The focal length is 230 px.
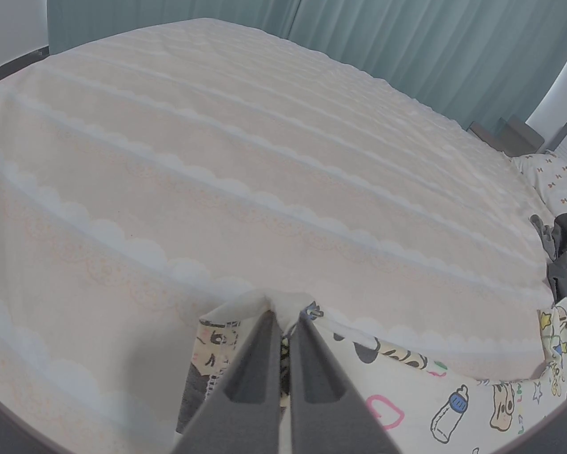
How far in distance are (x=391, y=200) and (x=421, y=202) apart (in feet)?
0.188

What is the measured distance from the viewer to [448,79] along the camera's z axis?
3.065 feet

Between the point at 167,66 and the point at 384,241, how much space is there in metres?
0.378

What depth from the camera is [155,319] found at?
104 millimetres

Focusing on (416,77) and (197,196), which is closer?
(197,196)

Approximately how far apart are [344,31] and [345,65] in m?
0.356

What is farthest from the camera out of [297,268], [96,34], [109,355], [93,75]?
[96,34]

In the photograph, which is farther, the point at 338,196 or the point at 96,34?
the point at 96,34

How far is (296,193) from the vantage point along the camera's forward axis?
193 mm

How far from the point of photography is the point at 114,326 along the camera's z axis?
9.4 cm

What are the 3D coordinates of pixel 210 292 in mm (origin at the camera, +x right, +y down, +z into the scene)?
(-40, 37, 123)

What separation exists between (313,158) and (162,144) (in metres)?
0.150

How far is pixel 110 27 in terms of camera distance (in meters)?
0.840

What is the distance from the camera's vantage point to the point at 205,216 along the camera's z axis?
0.494ft

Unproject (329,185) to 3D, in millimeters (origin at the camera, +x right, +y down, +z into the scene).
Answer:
(44, -39, 215)

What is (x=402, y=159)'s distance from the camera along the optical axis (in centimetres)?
31.8

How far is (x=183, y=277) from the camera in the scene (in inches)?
4.81

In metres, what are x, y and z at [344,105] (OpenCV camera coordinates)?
(0.116, -0.225, 0.387)

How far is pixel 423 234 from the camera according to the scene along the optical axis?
0.219 m

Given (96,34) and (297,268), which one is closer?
(297,268)

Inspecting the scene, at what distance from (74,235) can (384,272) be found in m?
0.213

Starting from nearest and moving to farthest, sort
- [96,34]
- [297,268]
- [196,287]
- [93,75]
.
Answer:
[196,287] < [297,268] < [93,75] < [96,34]

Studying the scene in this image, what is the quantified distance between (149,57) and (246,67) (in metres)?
0.177
